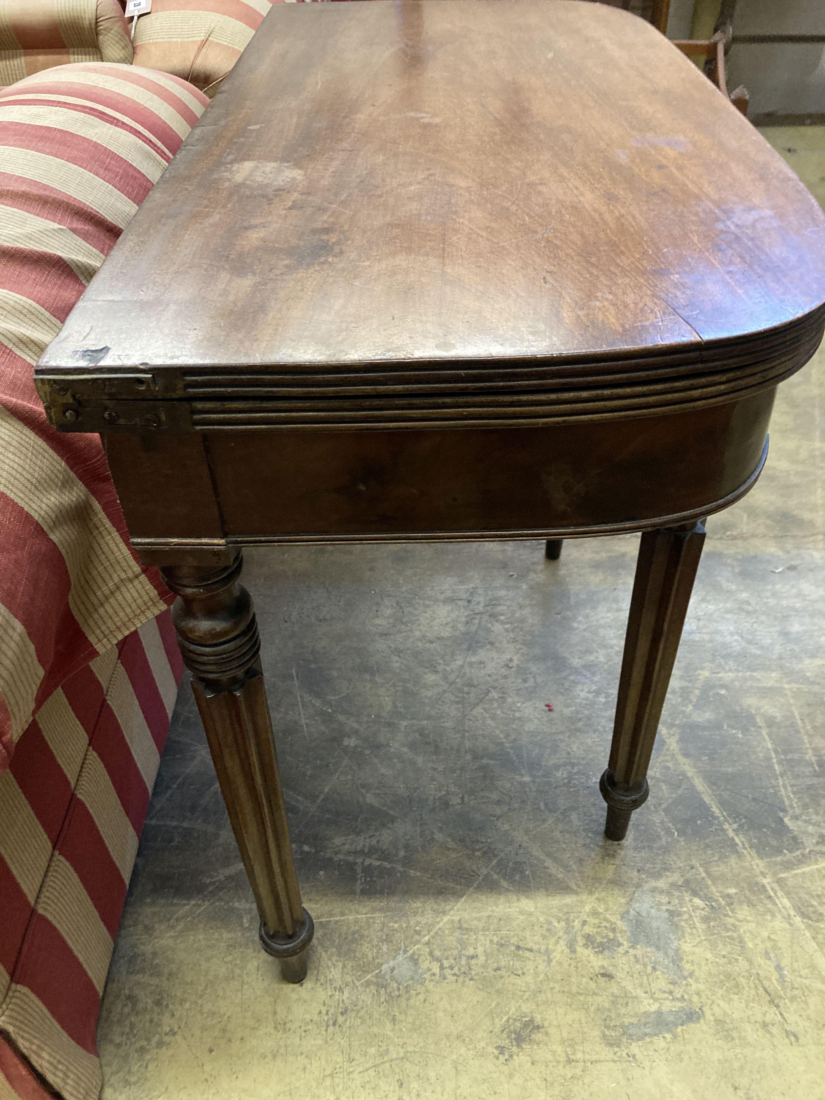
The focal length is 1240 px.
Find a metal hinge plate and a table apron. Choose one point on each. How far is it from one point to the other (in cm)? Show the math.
Metal hinge plate: pixel (106, 409), depth ≈ 76.7 cm
Table apron: pixel (435, 478), depth ≈ 81.5 cm
Gap in the image plane ≈ 20.8 cm
Depth gap = 81.5 - 76.7 = 4.8 cm
Total distance = √(gap in the image plane² + depth gap²) = √(20.8² + 4.8²) = 21.3 cm
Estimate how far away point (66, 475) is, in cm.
92.4
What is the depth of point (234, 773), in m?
0.984
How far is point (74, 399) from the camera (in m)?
0.760
